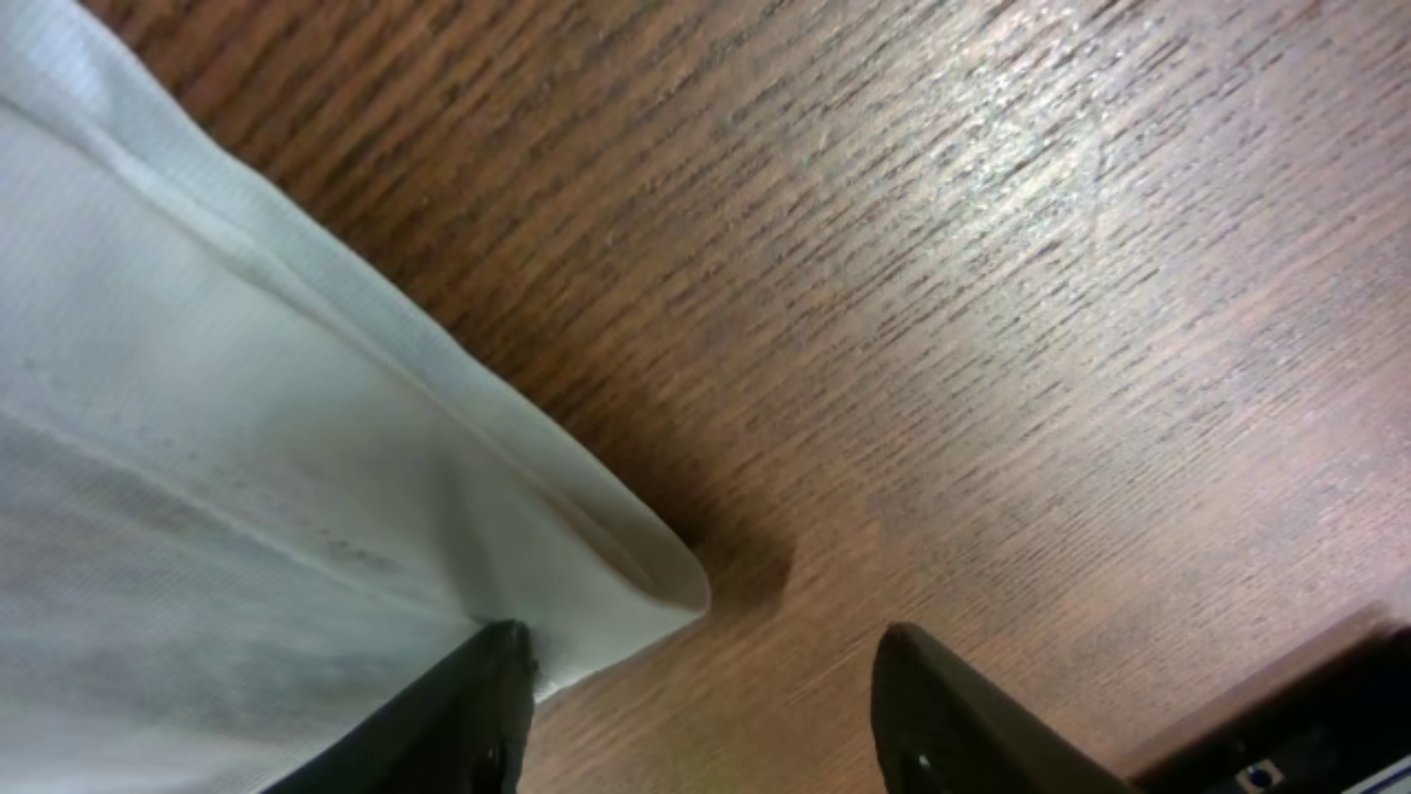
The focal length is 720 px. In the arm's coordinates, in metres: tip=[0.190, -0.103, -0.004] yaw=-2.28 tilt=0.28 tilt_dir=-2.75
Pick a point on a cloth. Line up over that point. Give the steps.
Cloth: at (640, 578)
Where the gripper would land: (686, 620)
Gap right in the picture ≈ -0.006 m
Gap up in the picture ≈ 0.008 m
Picture right, in the arm's axes = (cos(yaw), sin(yaw)) = (cos(-2.28), sin(-2.28)) = (-0.651, -0.759)
Picture up, in the arm's axes = (-sin(yaw), cos(yaw)) = (0.759, -0.651)
Move = gap right × picture right + gap up × picture up = -0.006 × (-0.651, -0.759) + 0.008 × (0.759, -0.651) = (0.010, -0.001) m
Target = tip + move = (0.190, -0.103) + (0.010, -0.001) = (0.200, -0.104) m
Length of the move = √(0.010² + (-0.001)²) = 0.010 m
Already lined up (within 0.02 m)? 0.010 < 0.02, so yes
